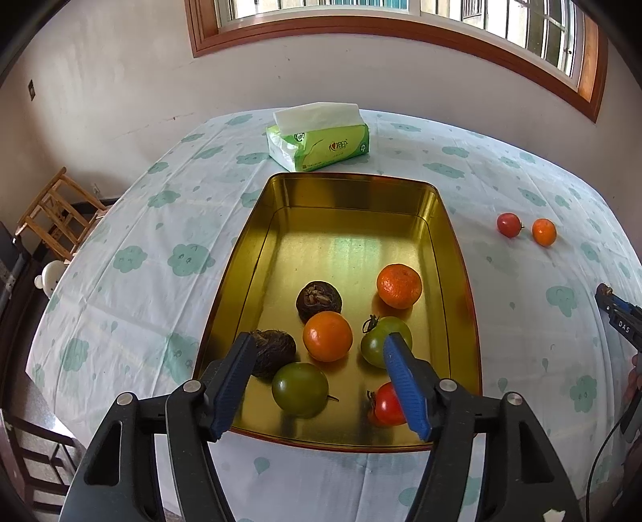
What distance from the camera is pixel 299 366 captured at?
147mm

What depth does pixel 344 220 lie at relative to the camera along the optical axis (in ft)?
0.870

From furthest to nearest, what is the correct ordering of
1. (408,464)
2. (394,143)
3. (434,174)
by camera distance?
(394,143) → (434,174) → (408,464)

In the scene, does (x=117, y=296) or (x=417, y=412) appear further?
(x=117, y=296)

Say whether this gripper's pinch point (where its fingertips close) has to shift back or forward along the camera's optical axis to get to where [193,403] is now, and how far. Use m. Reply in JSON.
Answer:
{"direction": "back", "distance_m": 0.067}

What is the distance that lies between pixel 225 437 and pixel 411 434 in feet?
0.442

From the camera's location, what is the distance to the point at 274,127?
1.040ft

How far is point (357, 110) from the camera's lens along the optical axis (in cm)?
31.0

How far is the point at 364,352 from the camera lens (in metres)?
0.162

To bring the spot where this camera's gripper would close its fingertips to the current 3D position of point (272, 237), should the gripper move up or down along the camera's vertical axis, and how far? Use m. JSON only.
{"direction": "up", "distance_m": 0.072}

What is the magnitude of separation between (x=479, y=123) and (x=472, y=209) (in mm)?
615

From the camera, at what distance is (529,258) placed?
22.7 centimetres

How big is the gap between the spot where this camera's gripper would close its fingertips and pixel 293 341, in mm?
43

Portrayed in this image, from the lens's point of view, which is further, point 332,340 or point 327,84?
point 327,84

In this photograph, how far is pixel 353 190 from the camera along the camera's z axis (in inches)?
9.87

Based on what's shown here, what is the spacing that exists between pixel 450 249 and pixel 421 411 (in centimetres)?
16.0

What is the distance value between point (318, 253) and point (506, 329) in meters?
0.201

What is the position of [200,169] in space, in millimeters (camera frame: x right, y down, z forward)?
(-207, -180, 368)

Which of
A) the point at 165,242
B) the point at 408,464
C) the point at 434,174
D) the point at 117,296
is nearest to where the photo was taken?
the point at 408,464

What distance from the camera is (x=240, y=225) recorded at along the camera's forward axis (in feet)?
0.890

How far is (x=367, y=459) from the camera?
0.436 feet

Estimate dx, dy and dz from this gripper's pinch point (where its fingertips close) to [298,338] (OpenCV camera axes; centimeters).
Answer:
(-1.6, 1.7, 6.0)

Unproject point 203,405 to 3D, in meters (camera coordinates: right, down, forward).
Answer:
(-0.038, 0.043, 0.066)

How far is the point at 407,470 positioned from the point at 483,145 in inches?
23.90

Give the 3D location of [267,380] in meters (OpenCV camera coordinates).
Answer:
(-0.039, 0.081, 0.170)

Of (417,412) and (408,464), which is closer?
(417,412)

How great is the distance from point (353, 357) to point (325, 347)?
0.038 m
